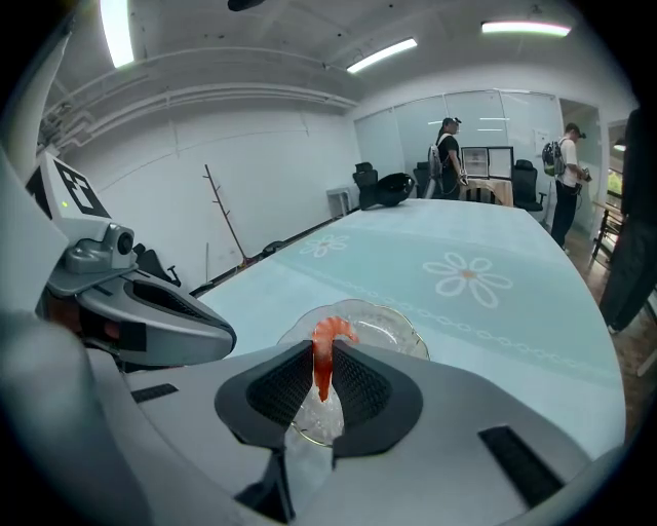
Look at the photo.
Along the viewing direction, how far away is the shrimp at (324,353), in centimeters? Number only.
10.5
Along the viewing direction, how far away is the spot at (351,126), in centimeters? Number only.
313.3
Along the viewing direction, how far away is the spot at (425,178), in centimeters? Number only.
246.8
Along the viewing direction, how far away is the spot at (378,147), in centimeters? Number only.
303.7
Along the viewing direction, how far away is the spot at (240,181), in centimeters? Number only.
215.8
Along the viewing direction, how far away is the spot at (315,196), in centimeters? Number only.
313.3
